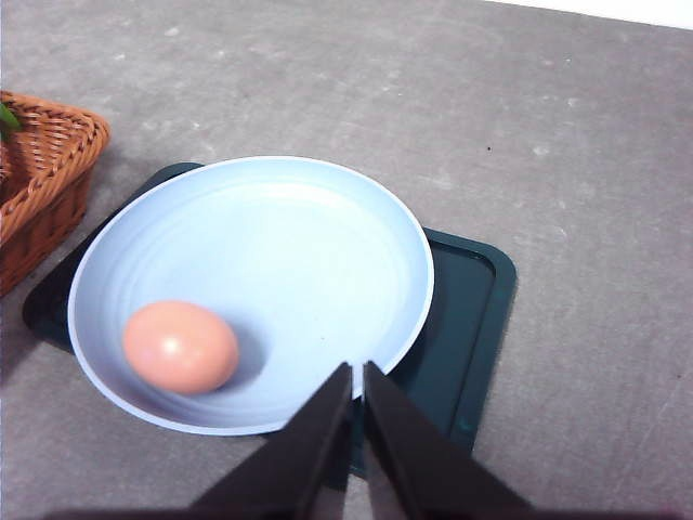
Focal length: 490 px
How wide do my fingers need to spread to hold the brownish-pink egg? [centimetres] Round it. 5
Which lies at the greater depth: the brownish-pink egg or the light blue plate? light blue plate
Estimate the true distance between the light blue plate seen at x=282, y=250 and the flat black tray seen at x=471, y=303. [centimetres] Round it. 12
